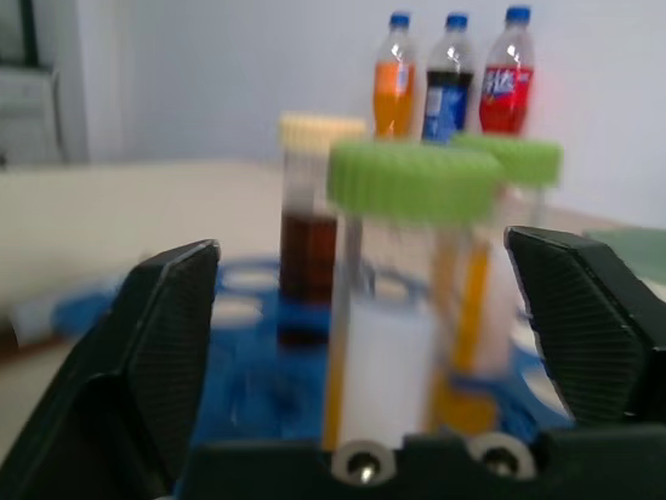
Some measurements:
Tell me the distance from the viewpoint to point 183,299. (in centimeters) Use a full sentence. The distance from the camera to point 183,299 comes out to 8.0 cm.
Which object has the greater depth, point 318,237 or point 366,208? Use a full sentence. Of point 318,237 and point 366,208, the one sitting further away is point 318,237.
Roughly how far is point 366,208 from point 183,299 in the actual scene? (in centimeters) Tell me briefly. The Euclidean distance from point 366,208 to point 183,299 measures 3.9 cm.
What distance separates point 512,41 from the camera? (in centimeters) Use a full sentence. From the viewpoint of this photo, point 512,41 is 62.1 cm away.
